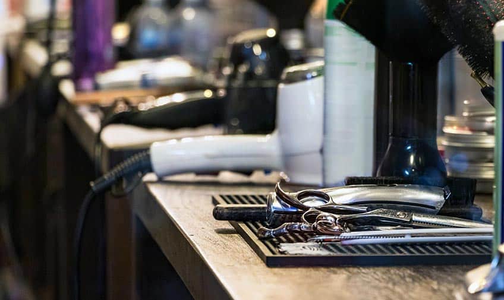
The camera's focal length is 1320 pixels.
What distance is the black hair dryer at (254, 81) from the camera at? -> 189 cm
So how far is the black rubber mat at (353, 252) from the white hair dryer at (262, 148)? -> 48 cm
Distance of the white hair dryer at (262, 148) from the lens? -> 166 cm
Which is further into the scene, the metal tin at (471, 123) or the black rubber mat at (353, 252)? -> the metal tin
